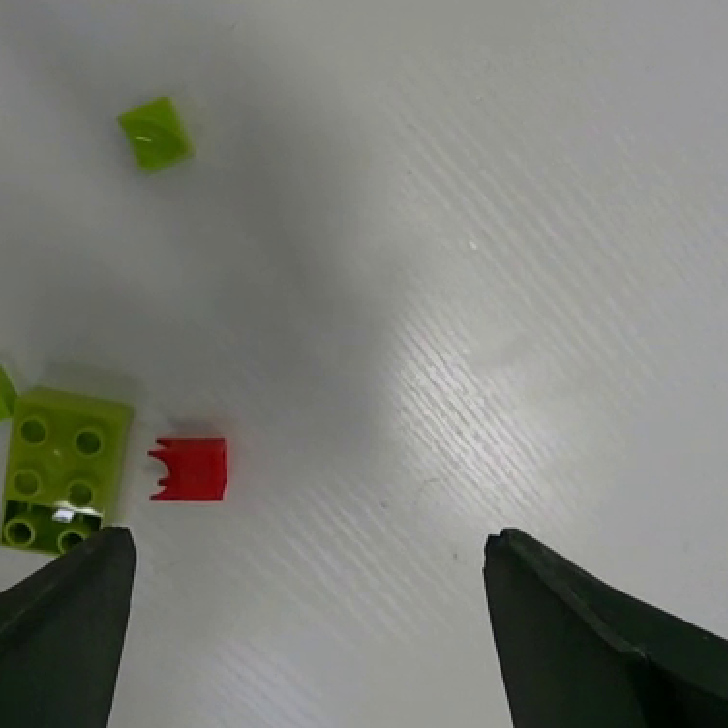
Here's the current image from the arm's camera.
Prompt: With the gripper camera view in mind, would the square yellow-green brick at (155, 130) be wider than 1.3 inches? (Y/N)
Response: N

Prompt: Which way does the square yellow-green brick at (155, 130) need to move, left or right, to be horizontally centred in the photo?
Response: Right

